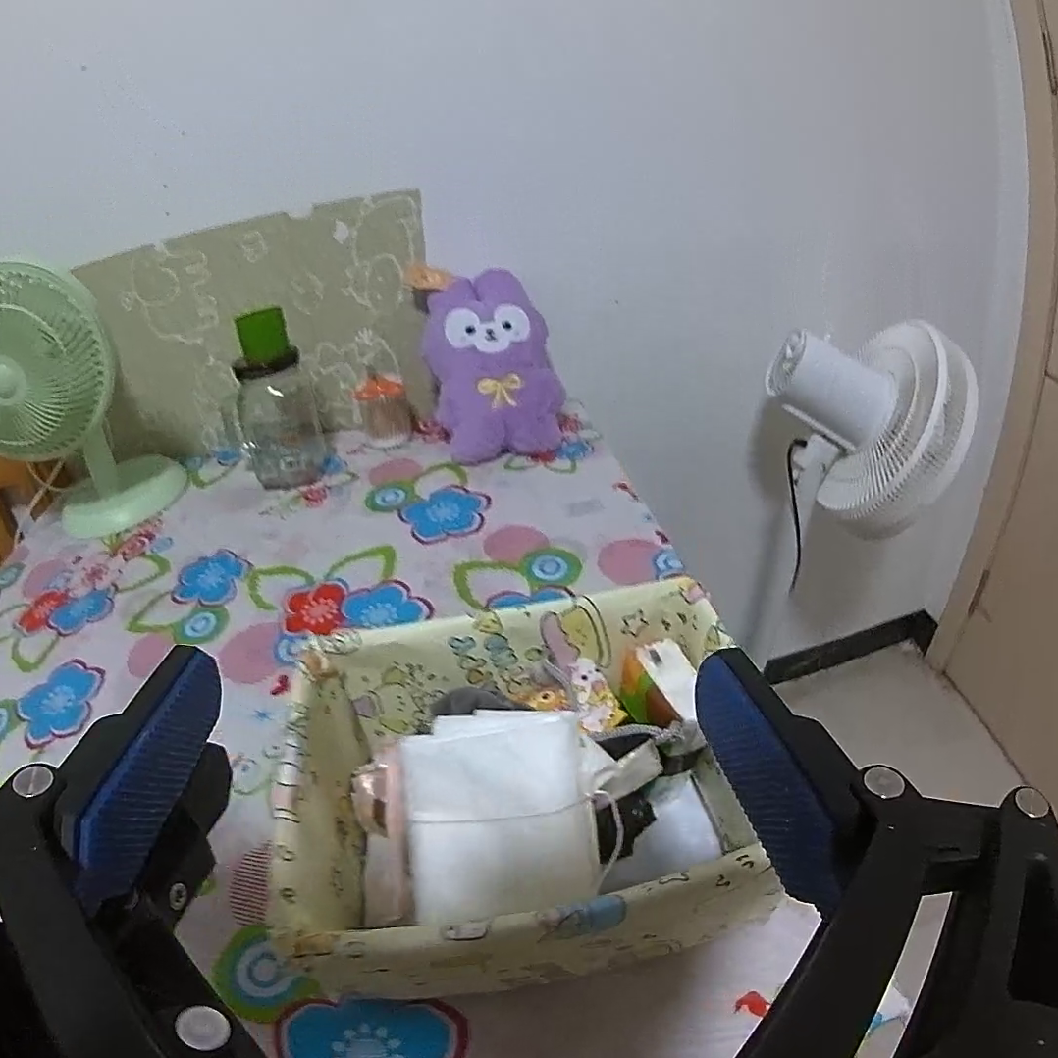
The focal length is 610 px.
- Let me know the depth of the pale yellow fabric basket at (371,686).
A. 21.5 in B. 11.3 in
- B.
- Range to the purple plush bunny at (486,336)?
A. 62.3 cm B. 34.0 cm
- A.
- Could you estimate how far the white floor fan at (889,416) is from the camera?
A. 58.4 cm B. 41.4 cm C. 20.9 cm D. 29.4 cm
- A.
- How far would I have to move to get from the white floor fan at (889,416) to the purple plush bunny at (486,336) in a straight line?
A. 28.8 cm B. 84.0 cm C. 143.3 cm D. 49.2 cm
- D.
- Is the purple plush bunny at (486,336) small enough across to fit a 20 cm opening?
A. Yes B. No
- A.
